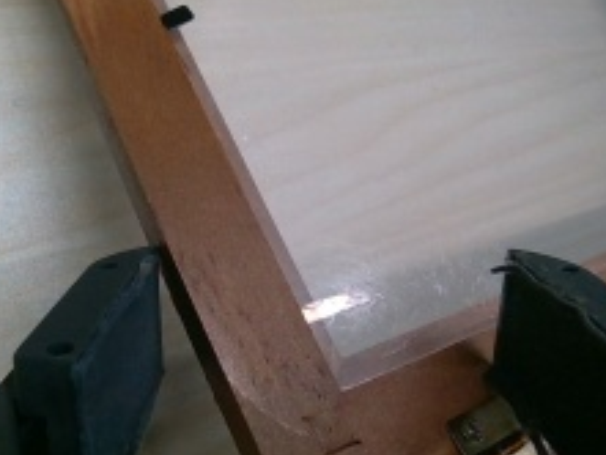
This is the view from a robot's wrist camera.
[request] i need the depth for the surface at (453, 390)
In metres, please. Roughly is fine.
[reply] around 0.10 m
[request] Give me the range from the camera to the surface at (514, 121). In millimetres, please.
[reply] around 210 mm
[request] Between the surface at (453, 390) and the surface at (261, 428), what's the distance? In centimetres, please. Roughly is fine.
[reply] around 4 cm
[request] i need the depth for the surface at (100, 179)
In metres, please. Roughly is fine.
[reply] around 0.14 m
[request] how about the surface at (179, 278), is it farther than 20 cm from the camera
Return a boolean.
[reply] false
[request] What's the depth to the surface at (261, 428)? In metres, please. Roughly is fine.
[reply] around 0.09 m
